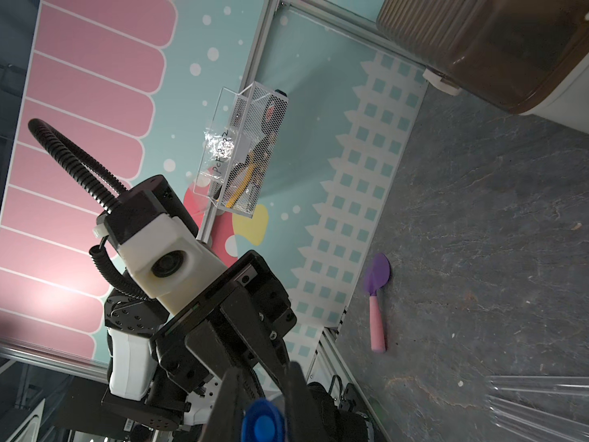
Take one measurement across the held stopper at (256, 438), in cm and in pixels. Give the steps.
Physical size ≈ 1.1 cm
Edges: (241, 438), (283, 438)
Size in pixels = 283 − 241 = 42 px
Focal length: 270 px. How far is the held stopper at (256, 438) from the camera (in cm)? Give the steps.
Distance = focal length × physical size / size in pixels = 270 × 1.1 / 42 = 7.1 cm
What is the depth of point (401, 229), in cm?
58.3
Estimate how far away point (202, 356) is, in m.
0.162
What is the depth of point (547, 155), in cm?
33.8
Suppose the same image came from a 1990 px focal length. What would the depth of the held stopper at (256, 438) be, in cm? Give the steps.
Distance = focal length × physical size / size in pixels = 1990 × 1.1 / 42 = 52.1 cm
